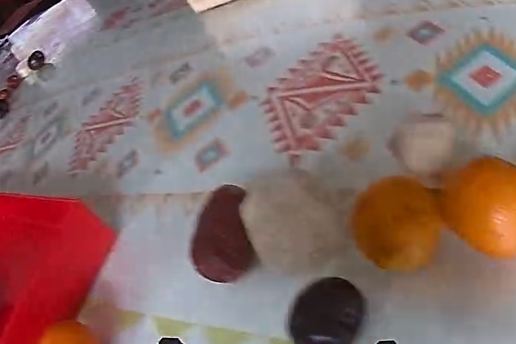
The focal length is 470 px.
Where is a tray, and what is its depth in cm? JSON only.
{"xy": [9, 230], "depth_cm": 32.2}
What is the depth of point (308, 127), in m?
0.240
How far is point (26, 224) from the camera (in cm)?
31.2
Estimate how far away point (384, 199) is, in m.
0.153
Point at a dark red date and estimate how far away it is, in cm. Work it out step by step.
Position in the image: (220, 234)
Opposite edges: (211, 192), (229, 283)
Apparent size = sqrt((229 - 211)^2 + (283 - 192)^2) = 93 px
Real size: about 4.1 cm
Depth = focal length * real size / apparent size = 470 * 4.1 / 93 = 20.7 cm
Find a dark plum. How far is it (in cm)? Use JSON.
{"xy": [326, 317], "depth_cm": 15.2}
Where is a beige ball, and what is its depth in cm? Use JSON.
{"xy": [294, 221], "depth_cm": 16.9}
